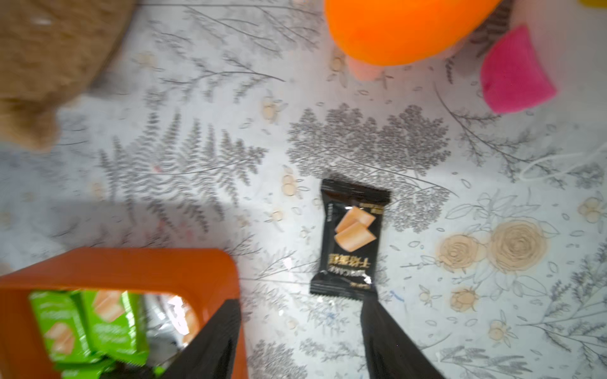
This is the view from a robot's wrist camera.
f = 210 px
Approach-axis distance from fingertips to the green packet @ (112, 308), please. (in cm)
About 5.2 cm.
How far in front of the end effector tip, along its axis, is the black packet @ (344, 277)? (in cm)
About 5.6 cm.
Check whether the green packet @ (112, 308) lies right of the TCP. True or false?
False.
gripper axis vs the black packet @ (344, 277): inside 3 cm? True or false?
False.
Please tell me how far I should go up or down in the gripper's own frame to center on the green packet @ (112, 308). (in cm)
7.3 cm down.
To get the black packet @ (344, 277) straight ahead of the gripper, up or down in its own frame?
Down.
